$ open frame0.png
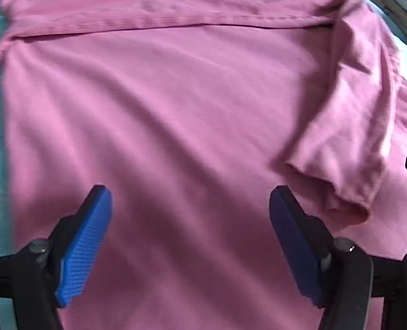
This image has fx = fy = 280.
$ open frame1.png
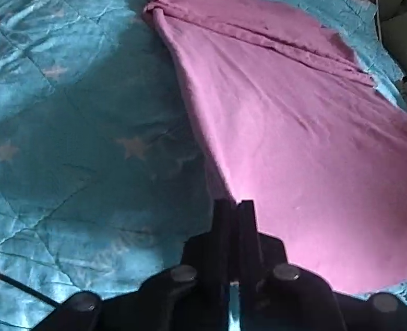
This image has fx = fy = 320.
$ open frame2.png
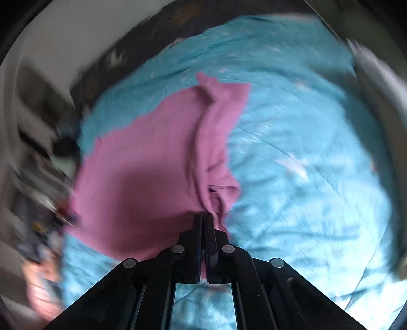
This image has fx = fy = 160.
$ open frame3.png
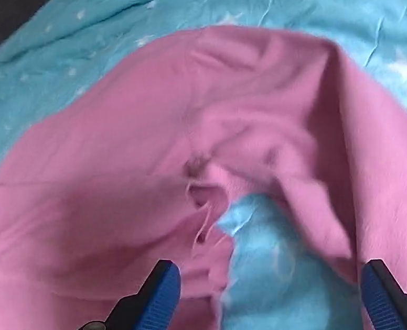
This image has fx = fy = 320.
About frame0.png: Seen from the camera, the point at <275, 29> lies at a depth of 232 mm.
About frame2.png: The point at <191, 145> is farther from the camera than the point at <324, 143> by 58 mm.
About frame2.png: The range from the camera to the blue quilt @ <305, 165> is 107 mm.
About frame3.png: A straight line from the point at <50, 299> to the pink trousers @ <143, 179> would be 121 mm long.
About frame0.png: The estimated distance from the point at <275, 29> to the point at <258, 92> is 94 mm.
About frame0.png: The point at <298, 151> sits 163 mm from the camera.
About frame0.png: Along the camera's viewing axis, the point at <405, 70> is 251 mm out.
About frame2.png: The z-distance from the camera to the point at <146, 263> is 64 mm.
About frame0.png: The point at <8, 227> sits 122 mm from the camera.
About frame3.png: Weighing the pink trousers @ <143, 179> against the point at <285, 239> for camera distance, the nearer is the point at <285, 239>.
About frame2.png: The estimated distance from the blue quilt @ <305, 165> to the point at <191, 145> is 115 mm.
